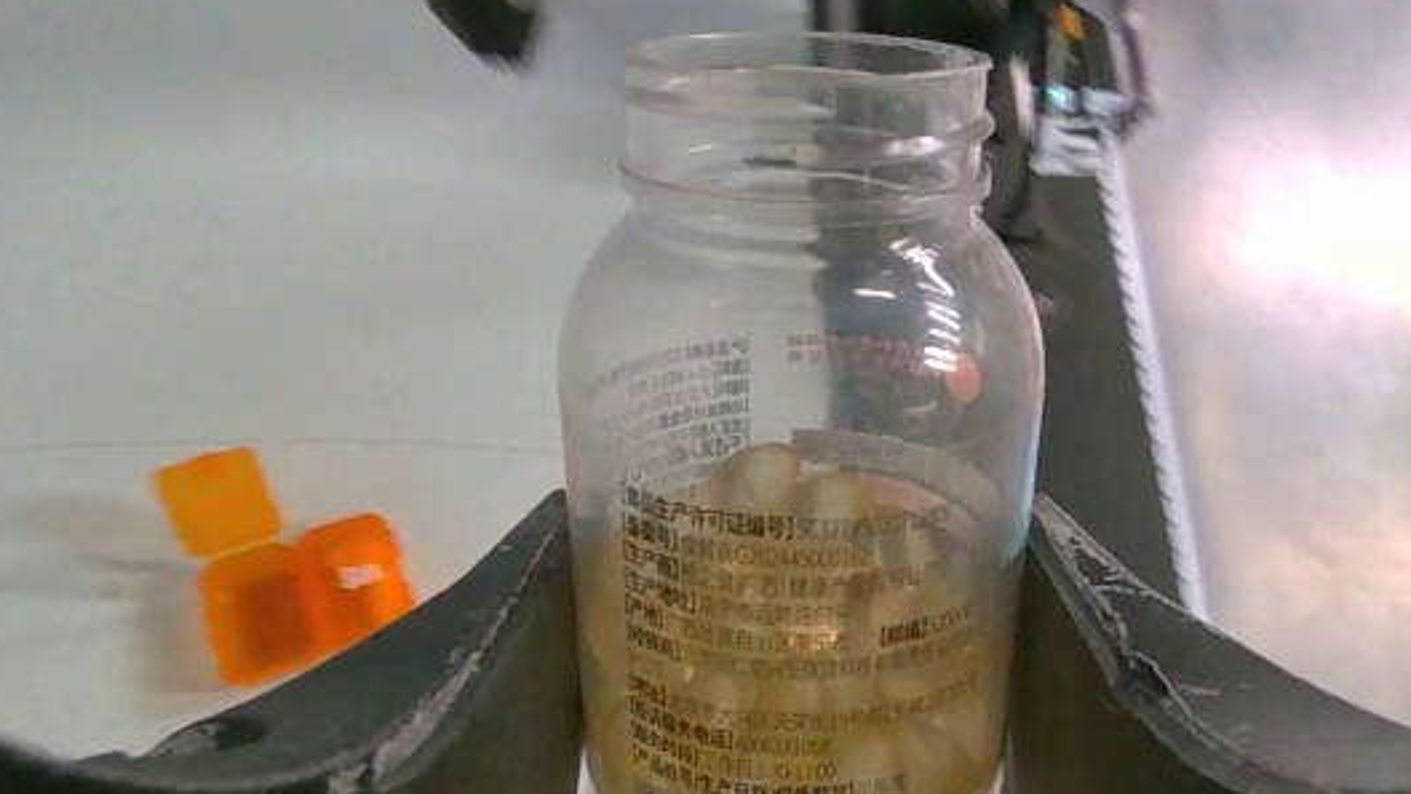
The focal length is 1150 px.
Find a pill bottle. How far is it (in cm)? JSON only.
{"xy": [797, 346], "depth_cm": 10.1}
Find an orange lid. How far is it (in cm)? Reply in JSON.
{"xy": [215, 493], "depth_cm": 33.6}
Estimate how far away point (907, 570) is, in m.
0.107
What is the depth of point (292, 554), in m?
0.358
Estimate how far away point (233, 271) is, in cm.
41.5
